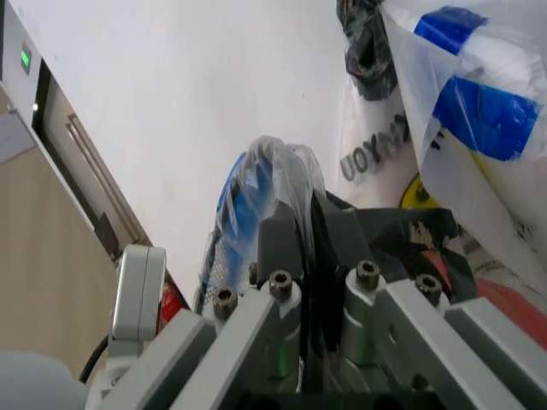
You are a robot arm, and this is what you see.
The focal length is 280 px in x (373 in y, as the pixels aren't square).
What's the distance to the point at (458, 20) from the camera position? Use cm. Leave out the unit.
30.5

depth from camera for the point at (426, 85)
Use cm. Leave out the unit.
27.9

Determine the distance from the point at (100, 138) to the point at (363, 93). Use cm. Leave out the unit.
79.8

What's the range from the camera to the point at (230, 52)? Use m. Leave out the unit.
0.513

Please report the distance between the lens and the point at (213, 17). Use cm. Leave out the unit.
50.6

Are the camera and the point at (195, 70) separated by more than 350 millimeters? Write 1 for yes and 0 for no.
1

